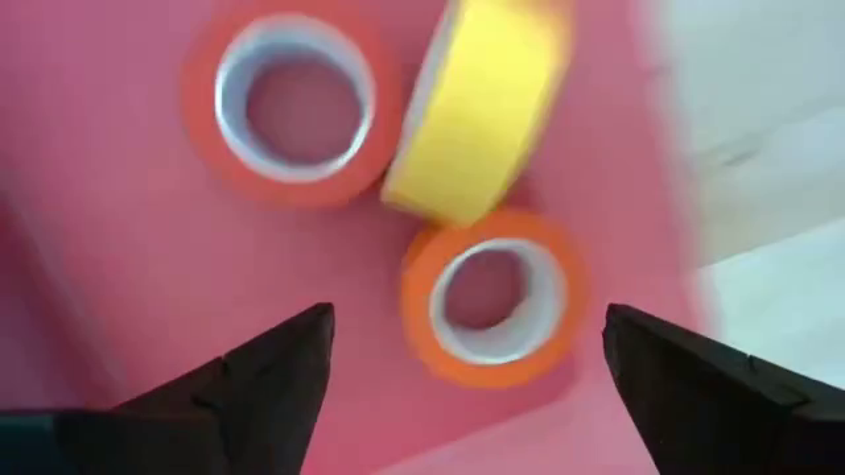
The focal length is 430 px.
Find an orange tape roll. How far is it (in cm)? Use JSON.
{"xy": [271, 32], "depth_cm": 11.0}
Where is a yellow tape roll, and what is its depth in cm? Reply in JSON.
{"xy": [499, 53], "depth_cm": 8.6}
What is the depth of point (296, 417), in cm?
8.4
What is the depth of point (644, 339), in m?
0.087
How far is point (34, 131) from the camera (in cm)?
12.8
